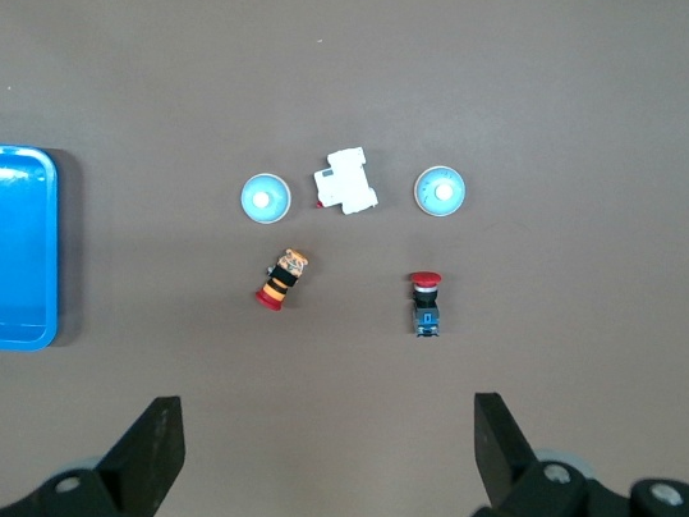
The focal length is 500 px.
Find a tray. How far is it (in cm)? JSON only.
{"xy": [1, 183], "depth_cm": 64.0}
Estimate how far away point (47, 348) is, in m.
0.670
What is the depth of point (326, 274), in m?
0.659
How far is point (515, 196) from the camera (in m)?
0.648
